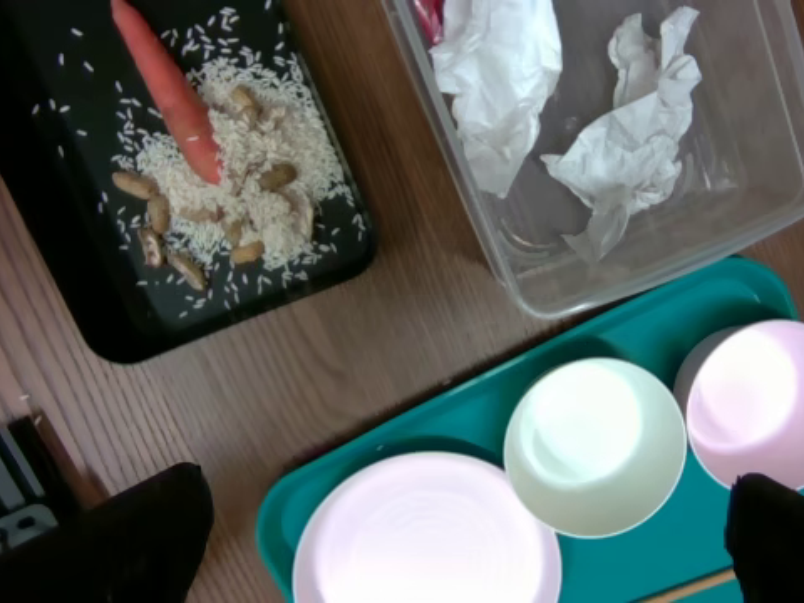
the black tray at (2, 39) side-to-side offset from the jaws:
29 cm to the left.
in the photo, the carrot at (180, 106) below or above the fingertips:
Above.
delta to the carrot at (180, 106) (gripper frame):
17 cm to the left, 4 cm up, 27 cm forward.
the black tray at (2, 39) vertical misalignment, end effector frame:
7 cm up.
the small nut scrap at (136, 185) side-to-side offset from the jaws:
21 cm to the left.
